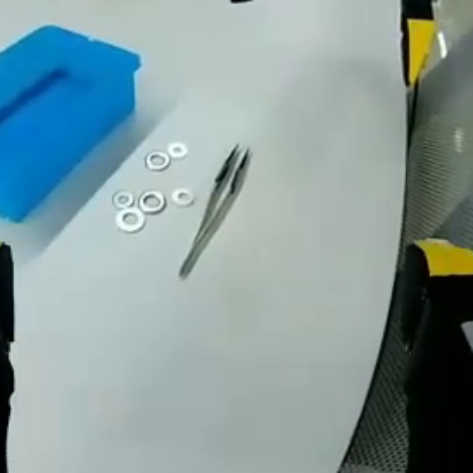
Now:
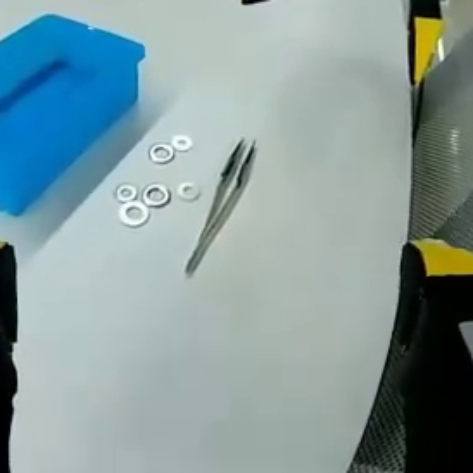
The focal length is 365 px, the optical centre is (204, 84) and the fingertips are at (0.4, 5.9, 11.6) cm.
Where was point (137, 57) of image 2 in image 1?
[133, 67]
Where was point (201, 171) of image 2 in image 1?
[195, 178]
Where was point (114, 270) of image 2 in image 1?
[112, 274]
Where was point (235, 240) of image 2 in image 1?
[230, 245]
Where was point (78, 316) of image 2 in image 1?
[77, 318]
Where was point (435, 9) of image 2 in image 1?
[428, 10]
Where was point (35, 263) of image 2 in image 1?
[36, 267]
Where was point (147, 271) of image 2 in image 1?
[144, 275]
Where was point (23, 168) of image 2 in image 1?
[23, 176]
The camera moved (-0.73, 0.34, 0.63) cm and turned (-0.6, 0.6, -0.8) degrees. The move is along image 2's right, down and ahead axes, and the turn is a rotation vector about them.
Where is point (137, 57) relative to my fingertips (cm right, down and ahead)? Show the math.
Match in image 1: (133, 67)
Lens distortion: small
Corrected for the turn = (133, 67) rotated by (0.6, -0.6, 0.8) degrees = (129, 62)
Parallax in x = 129 - 137 = -8 px, too small to triangulate
Depth by eye: about 28.6 cm
Right of the camera = (x - centre x) * depth / focal length = (137 - 204) * 28.6 / 365 = -5.2 cm
Down from the camera = (y - centre y) * depth / focal length = (57 - 84) * 28.6 / 365 = -2.1 cm
Offset = (right, down, depth) - fingertips = (-5.2, -2.1, 28.6) - (0.4, 5.9, 11.6) = (-5.6, -8.0, 17.0) cm
Would closing now pinch that exact spot? no
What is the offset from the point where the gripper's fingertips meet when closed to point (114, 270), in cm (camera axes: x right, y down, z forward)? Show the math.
Match in image 1: (112, 274)
Lens distortion: too large to triangulate
Depth by eye: about 19.5 cm
Right of the camera: about -5.4 cm
Down from the camera: about 11.2 cm
Offset = (right, down, depth) - fingertips = (-5.4, 11.2, 19.5) - (0.4, 5.9, 11.6) = (-5.8, 5.3, 7.9) cm
Would closing now pinch that exact spot? no
